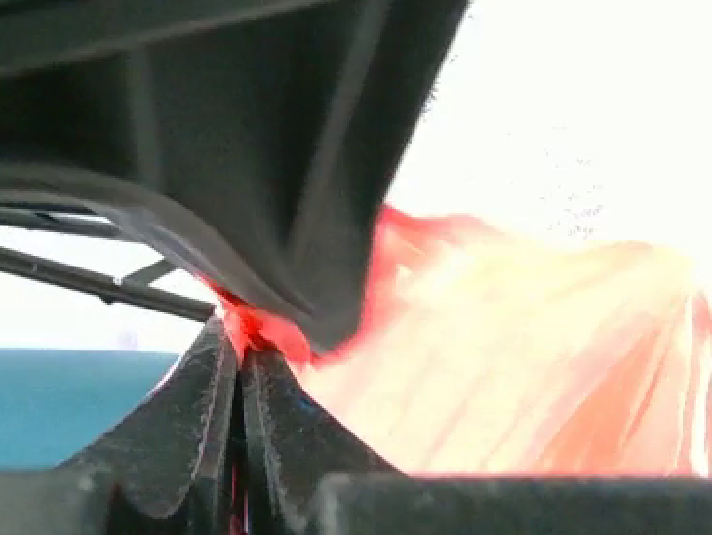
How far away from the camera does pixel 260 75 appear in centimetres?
10.1

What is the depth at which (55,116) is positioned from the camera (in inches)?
2.88

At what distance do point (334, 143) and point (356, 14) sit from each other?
0.022 metres

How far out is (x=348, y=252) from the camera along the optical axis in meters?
0.141

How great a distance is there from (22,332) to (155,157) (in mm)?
575

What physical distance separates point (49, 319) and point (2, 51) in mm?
603

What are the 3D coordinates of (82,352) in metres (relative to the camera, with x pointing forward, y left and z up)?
(0.461, 0.170, -0.053)

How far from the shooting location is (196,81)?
0.091 m

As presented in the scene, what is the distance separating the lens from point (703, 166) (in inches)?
14.74

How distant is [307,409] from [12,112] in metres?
0.052

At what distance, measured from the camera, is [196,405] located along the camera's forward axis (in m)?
0.097

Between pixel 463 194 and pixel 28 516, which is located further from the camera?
pixel 463 194

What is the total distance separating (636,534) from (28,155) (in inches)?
2.28

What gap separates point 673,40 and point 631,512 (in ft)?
1.291

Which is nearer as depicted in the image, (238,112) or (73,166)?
(73,166)

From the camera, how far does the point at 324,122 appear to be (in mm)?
111

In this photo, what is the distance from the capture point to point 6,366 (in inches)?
15.63

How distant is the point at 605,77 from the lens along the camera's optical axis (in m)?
0.404

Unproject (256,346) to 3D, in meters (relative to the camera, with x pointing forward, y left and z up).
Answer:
(0.127, 0.017, -0.013)

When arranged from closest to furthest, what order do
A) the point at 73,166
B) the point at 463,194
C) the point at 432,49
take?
1. the point at 73,166
2. the point at 432,49
3. the point at 463,194

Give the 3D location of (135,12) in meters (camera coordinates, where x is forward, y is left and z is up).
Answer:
(0.066, 0.020, 0.023)

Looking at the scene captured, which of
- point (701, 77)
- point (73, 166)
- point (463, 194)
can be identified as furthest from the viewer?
point (463, 194)

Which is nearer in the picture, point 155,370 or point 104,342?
point 155,370
